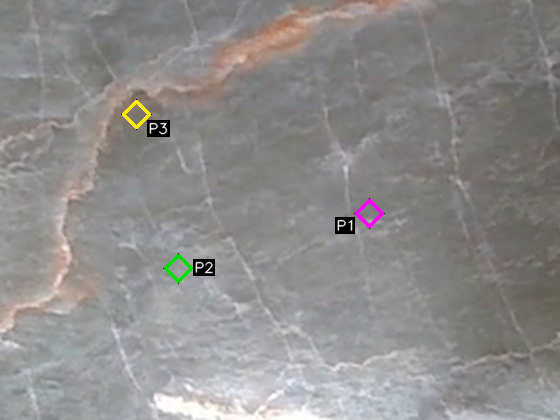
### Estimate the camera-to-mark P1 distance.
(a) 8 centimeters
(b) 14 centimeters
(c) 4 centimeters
b

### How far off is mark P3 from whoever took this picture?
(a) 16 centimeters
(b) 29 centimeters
a

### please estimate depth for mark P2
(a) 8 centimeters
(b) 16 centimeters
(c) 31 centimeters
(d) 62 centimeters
b

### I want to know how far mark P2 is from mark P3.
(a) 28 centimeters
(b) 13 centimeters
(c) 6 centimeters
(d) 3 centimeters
d

